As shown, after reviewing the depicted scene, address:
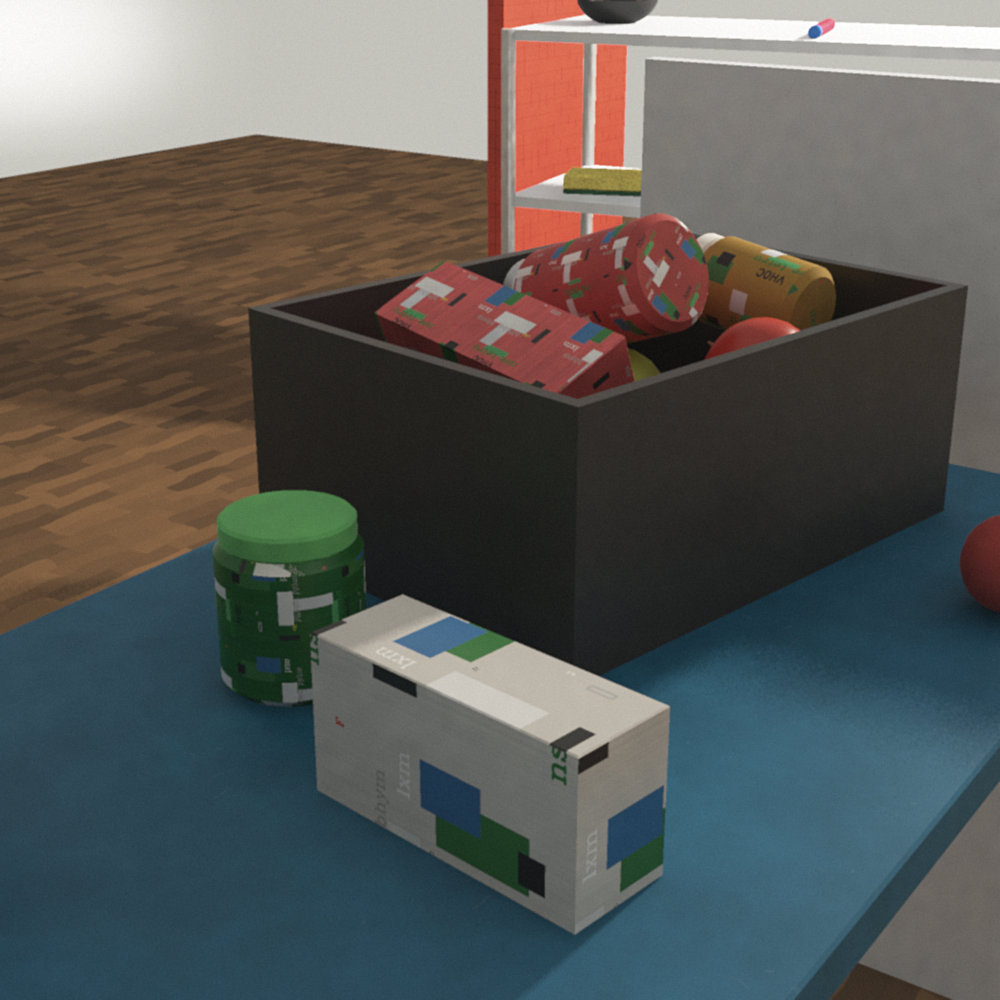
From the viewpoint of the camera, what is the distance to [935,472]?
3.772ft

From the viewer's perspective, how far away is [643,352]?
1.33 metres

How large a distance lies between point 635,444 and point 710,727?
0.535 feet

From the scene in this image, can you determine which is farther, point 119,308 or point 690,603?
point 119,308

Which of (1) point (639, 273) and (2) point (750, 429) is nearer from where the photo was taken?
(2) point (750, 429)

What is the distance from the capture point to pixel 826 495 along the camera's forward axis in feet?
3.45

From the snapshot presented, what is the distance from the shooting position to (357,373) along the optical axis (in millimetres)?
985

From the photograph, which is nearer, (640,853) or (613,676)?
(640,853)

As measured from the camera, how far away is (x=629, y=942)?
0.69 meters

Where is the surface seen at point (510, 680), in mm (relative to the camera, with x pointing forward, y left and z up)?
(729, -5, -83)

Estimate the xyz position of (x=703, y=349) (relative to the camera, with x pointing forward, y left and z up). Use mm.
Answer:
(1287, -165, 122)

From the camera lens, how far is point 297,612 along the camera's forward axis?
34.09 inches

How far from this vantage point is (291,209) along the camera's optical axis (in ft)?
18.06

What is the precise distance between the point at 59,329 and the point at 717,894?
3557 mm

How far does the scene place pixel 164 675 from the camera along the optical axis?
0.93 meters

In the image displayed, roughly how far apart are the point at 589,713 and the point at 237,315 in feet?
11.70

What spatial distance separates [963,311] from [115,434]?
2.40m

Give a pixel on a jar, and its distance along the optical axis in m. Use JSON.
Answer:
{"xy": [622, 277], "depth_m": 1.063}
